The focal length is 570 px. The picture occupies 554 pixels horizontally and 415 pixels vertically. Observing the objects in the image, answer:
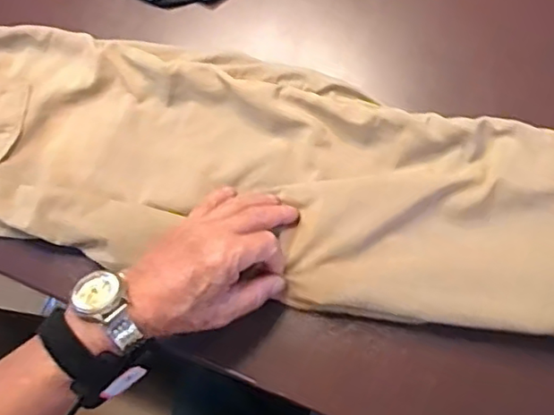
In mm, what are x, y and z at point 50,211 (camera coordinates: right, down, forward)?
(-209, 3, 567)

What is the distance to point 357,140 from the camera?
0.557 meters

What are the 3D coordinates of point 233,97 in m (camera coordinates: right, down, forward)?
(-0.042, -0.112, 0.585)

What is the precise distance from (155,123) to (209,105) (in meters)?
0.059

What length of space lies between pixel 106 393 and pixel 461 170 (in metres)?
0.366

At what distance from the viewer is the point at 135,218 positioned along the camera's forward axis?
1.841 ft

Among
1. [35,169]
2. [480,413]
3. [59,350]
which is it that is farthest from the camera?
[35,169]

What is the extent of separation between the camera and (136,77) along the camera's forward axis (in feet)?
2.016

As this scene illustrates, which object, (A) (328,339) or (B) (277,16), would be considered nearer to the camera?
(A) (328,339)

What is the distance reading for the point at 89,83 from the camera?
0.618 metres

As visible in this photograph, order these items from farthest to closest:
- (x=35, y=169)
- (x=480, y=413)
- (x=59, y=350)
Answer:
(x=35, y=169)
(x=480, y=413)
(x=59, y=350)

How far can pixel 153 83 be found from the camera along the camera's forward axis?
2.011 ft

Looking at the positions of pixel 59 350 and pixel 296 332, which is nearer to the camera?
pixel 59 350

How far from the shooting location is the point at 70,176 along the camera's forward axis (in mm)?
598

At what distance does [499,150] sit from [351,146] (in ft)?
0.469

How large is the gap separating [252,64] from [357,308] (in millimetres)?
273

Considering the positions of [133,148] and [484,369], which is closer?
[484,369]

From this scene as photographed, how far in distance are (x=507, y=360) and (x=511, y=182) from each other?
164 mm

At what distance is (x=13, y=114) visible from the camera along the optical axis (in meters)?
0.612

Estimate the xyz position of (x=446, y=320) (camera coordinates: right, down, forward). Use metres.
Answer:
(0.153, 0.102, 0.505)

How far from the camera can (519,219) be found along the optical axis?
510 mm

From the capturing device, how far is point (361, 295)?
509 mm

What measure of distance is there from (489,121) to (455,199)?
8.4cm
